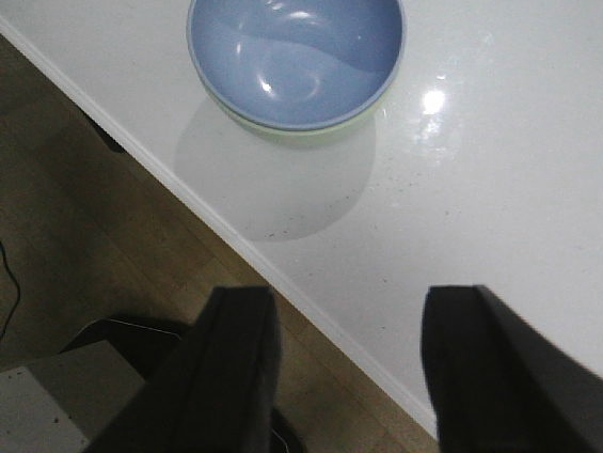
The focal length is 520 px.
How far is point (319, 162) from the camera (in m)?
0.381
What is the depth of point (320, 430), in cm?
102.0
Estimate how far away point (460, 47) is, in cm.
42.5
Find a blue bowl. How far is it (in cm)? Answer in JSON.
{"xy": [295, 20], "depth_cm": 39.1}
